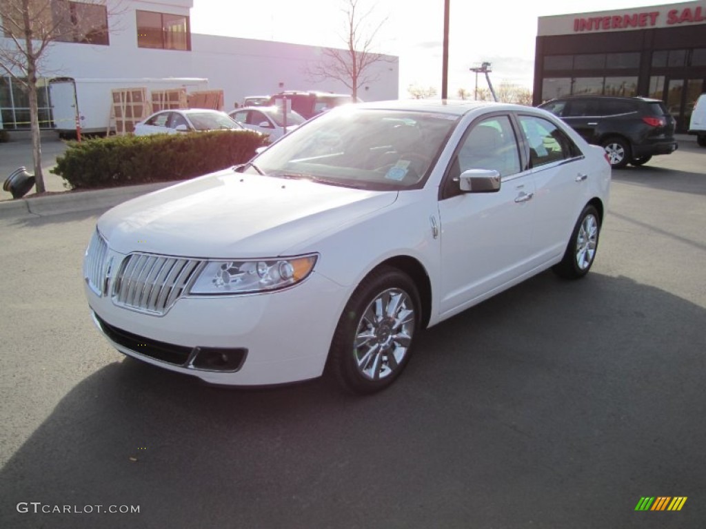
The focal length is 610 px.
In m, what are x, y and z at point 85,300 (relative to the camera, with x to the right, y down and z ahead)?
(-2.27, 0.31, 5.21)

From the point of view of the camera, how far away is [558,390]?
3.79 metres

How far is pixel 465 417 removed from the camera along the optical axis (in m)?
3.45

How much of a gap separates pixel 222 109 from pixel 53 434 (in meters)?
25.5

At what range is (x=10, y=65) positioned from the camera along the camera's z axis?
2350cm

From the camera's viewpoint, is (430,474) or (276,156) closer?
(430,474)

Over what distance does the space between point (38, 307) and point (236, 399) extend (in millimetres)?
2405

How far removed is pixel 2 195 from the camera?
11242mm

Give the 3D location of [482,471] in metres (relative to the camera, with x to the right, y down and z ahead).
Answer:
(0.63, 1.00, 2.96)

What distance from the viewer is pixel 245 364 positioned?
3.07 meters

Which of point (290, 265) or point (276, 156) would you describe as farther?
point (276, 156)

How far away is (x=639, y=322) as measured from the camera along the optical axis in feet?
16.2

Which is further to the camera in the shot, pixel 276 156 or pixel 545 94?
pixel 545 94

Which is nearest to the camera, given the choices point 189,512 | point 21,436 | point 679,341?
point 189,512

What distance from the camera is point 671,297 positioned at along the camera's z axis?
5.55 m

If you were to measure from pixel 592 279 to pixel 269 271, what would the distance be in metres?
4.12

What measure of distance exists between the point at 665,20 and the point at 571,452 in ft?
107

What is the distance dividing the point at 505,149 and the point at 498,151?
0.09m

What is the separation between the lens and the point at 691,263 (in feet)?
21.9

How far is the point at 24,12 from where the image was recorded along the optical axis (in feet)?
30.6

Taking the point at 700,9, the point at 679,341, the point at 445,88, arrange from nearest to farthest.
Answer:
the point at 679,341 → the point at 445,88 → the point at 700,9

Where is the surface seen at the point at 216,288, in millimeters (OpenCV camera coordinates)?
(-677, 118, 3039)

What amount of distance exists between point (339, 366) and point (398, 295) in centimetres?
60
